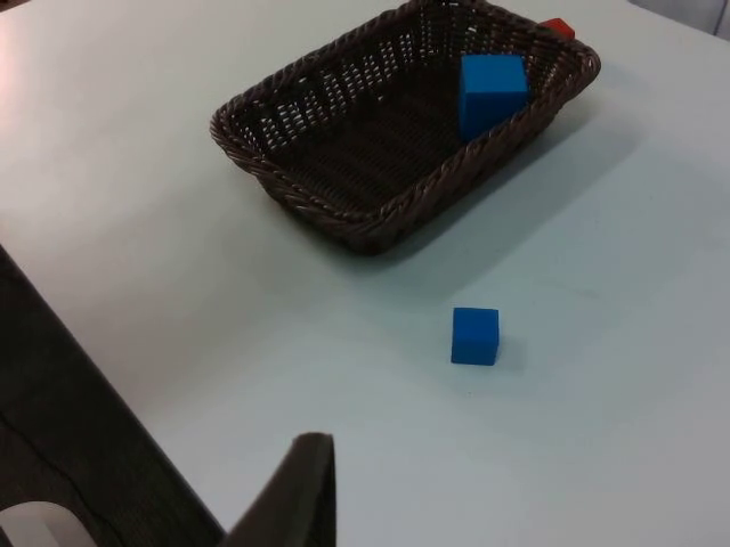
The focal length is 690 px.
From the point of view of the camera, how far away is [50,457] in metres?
1.291

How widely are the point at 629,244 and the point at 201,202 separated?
343mm

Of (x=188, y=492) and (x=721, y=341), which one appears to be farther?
(x=721, y=341)

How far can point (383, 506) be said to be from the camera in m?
0.401

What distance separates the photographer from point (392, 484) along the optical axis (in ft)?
1.344

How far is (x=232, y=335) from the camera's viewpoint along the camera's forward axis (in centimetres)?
48.9

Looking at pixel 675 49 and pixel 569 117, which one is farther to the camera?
pixel 675 49

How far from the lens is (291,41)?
746 millimetres

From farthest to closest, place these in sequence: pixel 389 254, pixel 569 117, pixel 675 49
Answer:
1. pixel 675 49
2. pixel 569 117
3. pixel 389 254

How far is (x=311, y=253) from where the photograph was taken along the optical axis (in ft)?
1.769

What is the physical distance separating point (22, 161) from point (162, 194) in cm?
14.6

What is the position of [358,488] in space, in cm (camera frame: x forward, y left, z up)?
(41.0, 0.3, -11.5)

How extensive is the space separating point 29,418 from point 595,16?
47.23 inches

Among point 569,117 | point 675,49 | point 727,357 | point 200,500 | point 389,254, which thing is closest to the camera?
point 200,500

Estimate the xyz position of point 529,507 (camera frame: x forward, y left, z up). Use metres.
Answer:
(0.397, -0.094, -0.122)

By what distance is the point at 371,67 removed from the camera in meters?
0.633

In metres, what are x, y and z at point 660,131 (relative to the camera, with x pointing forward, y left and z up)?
(0.617, -0.261, 0.143)

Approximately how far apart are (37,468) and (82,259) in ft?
2.932

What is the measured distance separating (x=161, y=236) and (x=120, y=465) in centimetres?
84.7

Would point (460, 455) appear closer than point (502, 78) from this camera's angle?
Yes

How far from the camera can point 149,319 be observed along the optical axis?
0.503 m

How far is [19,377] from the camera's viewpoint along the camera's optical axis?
1412 millimetres

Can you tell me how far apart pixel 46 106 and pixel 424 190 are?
0.420m
